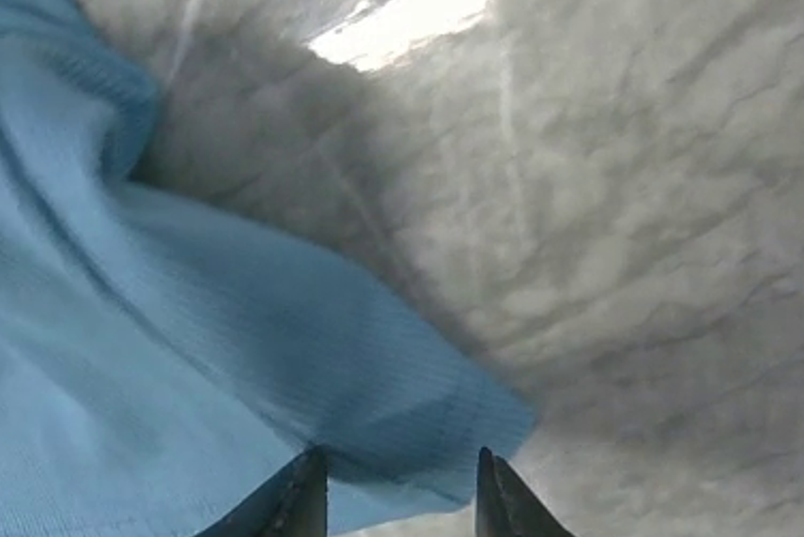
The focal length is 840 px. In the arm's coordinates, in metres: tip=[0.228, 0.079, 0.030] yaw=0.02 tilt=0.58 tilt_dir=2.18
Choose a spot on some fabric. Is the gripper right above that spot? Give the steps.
Fabric: pixel (18, 366)
Spot straight below the gripper: (426, 441)
Error right in the image ≈ -0.096 m
Error up in the image ≈ 0.004 m
Image right, in the arm's axes = (cos(yaw), sin(yaw)) = (cos(0.02), sin(0.02)) = (1.000, 0.020)
Image up, in the arm's axes = (-sin(yaw), cos(yaw)) = (-0.020, 1.000)
Move = error right × image right + error up × image up = -0.096 × (1.000, 0.020) + 0.004 × (-0.020, 1.000) = (-0.096, 0.002) m
Goal = tip + move = (0.228, 0.079) + (-0.096, 0.002) = (0.132, 0.081) m
Distance to move = √((-0.096)² + 0.002²) = 0.096 m
Lined up (within 0.02 m)? 0.096 ≥ 0.02, so no
